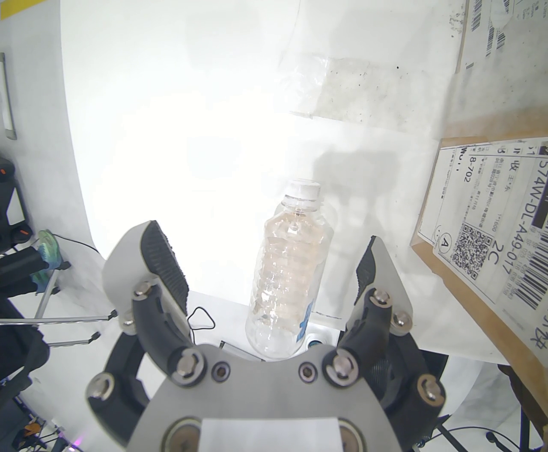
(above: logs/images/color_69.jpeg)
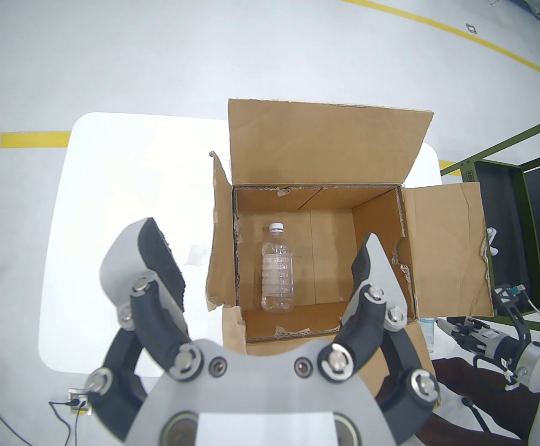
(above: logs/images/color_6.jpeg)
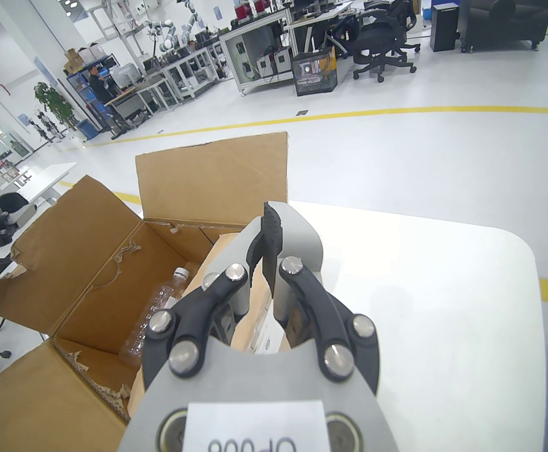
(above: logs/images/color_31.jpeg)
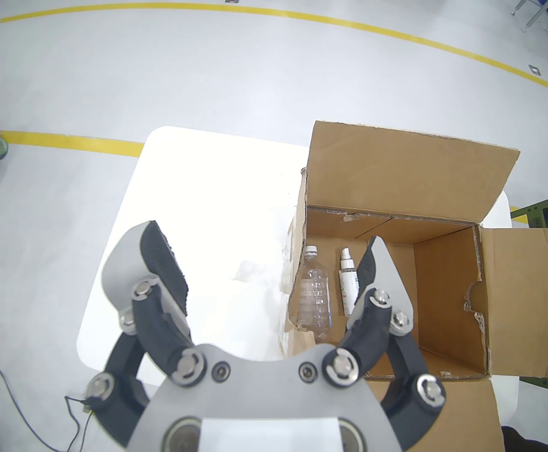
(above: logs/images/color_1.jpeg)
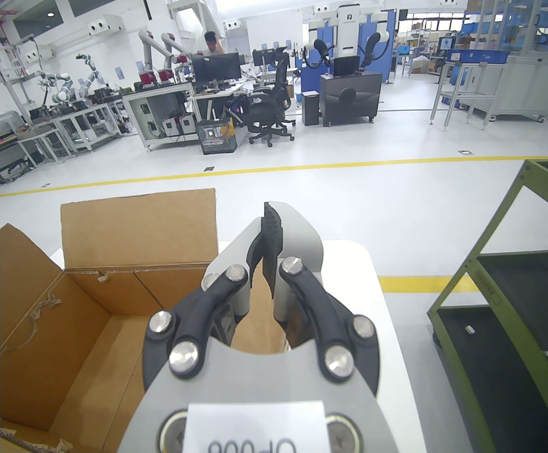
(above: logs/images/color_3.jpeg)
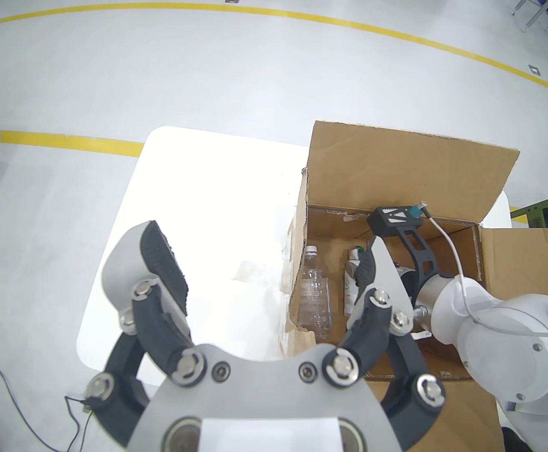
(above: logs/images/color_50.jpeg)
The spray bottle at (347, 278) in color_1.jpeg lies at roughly 0.409 m from the camera.
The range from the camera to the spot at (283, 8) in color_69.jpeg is 0.155 m.
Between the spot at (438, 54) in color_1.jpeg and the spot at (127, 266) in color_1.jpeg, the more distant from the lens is the spot at (438, 54) in color_1.jpeg.
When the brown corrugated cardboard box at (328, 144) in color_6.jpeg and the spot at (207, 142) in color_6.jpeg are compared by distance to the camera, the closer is the brown corrugated cardboard box at (328, 144) in color_6.jpeg.
